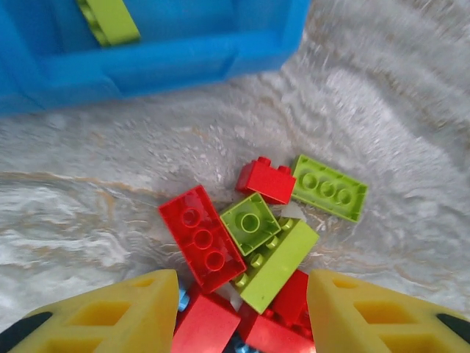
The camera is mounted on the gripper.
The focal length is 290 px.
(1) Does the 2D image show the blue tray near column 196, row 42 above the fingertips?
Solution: Yes.
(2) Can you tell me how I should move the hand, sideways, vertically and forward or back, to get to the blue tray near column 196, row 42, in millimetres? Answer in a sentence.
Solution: Along the gripper's own axes, the blue tray near column 196, row 42 is offset from the fingertips by 26 mm left, 70 mm up and 107 mm forward.
